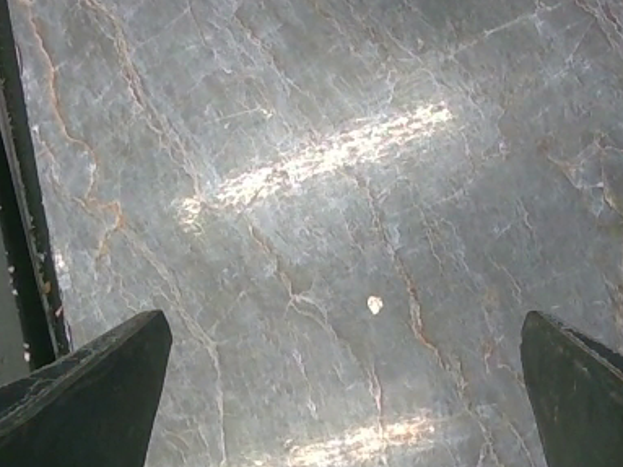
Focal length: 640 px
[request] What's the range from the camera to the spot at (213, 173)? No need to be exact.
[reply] 0.29 m
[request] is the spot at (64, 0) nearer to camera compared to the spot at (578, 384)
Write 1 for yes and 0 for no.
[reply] 0
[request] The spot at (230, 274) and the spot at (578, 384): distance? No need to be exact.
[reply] 0.19 m
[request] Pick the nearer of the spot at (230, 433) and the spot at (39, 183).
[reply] the spot at (230, 433)
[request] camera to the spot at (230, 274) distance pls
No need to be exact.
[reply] 0.29 m
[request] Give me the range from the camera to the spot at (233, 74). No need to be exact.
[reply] 0.30 m
